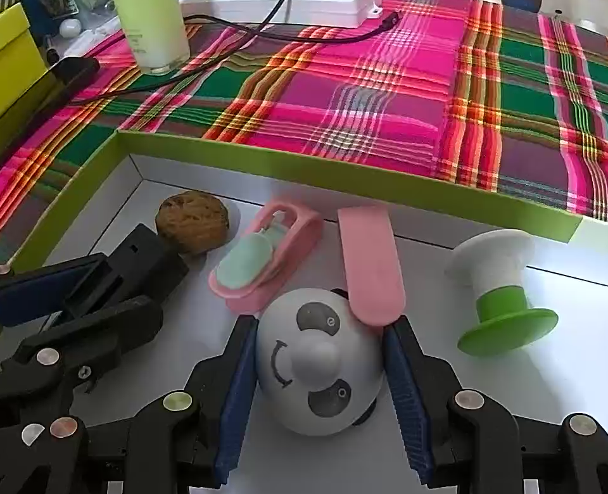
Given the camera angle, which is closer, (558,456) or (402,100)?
(558,456)

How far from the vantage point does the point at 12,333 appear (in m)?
0.133

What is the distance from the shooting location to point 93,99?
26.3 cm

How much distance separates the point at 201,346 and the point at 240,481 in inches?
2.04

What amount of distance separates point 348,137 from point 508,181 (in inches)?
3.29

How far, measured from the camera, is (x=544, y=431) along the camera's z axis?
0.221ft

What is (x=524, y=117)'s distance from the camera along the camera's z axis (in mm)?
191

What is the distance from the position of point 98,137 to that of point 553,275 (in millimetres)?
273

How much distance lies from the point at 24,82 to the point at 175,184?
32.3cm

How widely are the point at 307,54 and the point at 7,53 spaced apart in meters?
0.330

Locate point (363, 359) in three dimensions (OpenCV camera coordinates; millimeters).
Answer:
(17, 33, 109)

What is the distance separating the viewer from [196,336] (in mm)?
142

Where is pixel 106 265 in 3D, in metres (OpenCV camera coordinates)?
(-0.074, 0.008, 0.133)

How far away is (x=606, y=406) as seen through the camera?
10.0 centimetres

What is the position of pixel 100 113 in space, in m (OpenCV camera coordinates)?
(-0.155, -0.099, 0.253)

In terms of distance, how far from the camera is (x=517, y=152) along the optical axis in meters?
0.174

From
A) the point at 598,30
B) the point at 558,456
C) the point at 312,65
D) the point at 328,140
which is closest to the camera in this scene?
the point at 558,456

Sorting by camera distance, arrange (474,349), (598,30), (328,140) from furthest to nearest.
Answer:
(598,30)
(328,140)
(474,349)

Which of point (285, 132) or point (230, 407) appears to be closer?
point (230, 407)

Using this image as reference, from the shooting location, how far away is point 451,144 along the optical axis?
0.180 m

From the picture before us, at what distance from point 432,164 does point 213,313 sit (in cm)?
11.9

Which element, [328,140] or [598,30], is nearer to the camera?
[328,140]

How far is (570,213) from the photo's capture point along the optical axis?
107 mm
